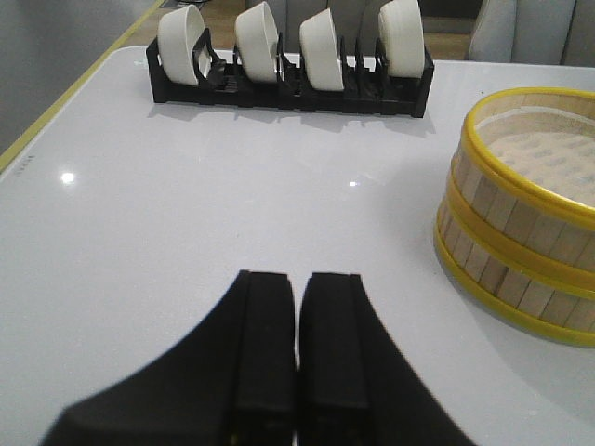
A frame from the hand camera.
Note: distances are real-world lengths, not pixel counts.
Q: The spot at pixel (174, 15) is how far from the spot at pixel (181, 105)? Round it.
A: approx. 12 centimeters
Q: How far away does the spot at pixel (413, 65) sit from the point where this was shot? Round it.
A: approx. 64 centimeters
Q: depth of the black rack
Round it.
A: approx. 67 centimeters
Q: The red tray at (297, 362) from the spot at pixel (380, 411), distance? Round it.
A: not in the image
